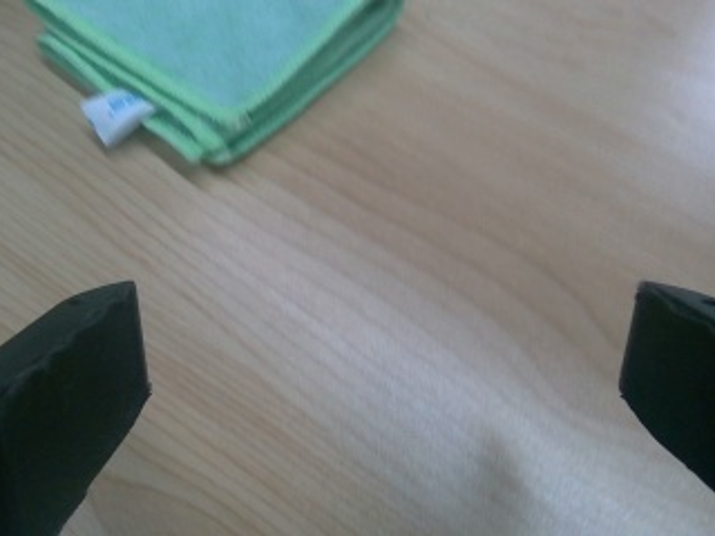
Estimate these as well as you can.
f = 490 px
Estimate the distance between the camera and the point at (159, 494). Measure in cm.
=> Estimated at 13 centimeters.
From the camera's viewpoint, is the point at (582, 432) closer in than the point at (711, 101)?
=> yes
camera to the point at (56, 441) distance pls
Measure in cm.
=> Estimated at 6 centimeters.
Can you tell if the point at (240, 251) is closer to the camera than the point at (139, 499)?
=> no
Find the depth of the point at (302, 362). Measure in cm.
=> 15 centimeters from the camera.
The point at (56, 441) from the point at (240, 251), distance, in cm?
=> It's about 11 centimeters.
